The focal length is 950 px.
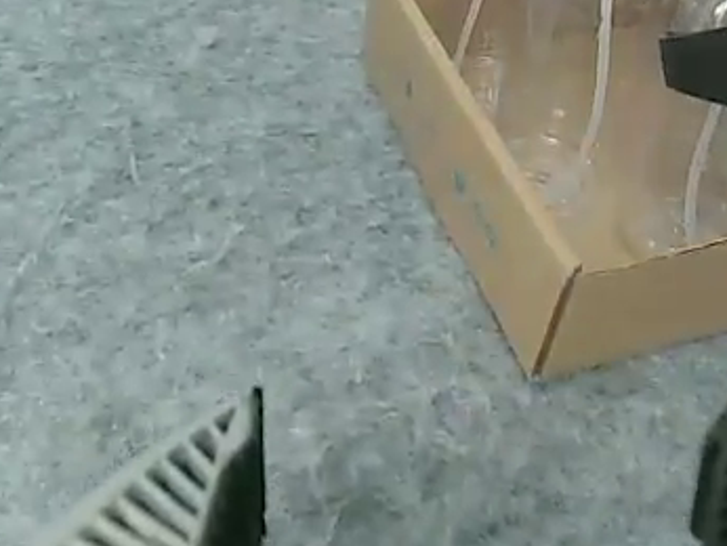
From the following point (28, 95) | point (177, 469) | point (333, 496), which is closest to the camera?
point (177, 469)

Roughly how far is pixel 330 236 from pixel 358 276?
16 millimetres

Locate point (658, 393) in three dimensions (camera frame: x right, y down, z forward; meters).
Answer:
(0.075, 0.031, 0.241)

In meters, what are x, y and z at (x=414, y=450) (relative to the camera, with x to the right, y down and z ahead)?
(0.013, 0.043, 0.230)

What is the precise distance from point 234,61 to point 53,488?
0.151 metres

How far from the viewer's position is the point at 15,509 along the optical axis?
0.717ft

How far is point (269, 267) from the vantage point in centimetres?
26.0

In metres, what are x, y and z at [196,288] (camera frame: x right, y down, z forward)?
(-0.045, 0.004, 0.255)

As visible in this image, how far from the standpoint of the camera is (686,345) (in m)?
0.250

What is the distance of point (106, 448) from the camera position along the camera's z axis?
0.228 metres

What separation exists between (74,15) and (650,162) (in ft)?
0.643

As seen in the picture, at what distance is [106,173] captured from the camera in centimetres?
27.9

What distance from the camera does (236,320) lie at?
25.0cm

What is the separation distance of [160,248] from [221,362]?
4.1 centimetres

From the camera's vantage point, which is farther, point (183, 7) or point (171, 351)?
point (183, 7)

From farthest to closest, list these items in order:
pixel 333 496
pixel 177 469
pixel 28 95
pixel 28 95 > pixel 333 496 > pixel 177 469

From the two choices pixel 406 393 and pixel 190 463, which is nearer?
pixel 190 463

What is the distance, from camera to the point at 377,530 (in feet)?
0.717

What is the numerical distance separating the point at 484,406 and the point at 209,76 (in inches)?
5.61

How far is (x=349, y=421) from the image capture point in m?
0.234

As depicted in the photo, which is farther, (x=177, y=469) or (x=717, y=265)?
(x=717, y=265)

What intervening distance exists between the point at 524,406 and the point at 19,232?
0.479ft

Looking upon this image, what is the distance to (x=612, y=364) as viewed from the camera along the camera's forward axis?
0.246 metres
